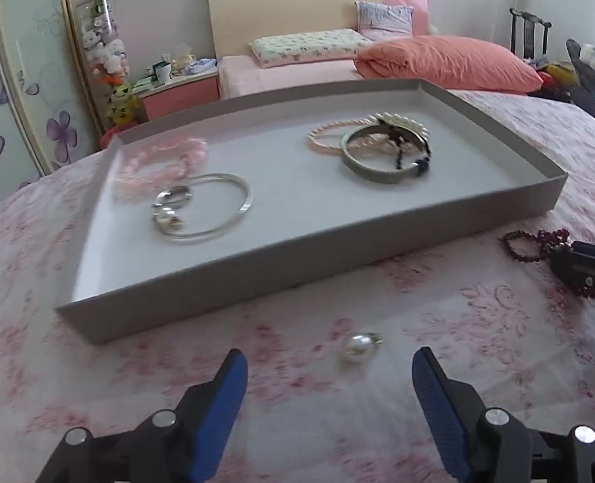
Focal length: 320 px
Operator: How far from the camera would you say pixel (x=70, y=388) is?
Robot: Roughly 5.0 in
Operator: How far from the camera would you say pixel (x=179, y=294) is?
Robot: Roughly 5.4 in
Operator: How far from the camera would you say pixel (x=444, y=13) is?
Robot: Roughly 75.0 in
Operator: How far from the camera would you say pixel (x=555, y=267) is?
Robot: Roughly 5.9 in
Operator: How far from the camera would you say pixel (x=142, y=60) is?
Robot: Roughly 65.7 in
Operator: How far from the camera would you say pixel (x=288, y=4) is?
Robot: Roughly 64.5 in
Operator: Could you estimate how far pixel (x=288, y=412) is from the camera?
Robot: Roughly 4.6 in
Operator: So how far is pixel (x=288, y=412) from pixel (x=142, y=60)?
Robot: Roughly 87.9 in
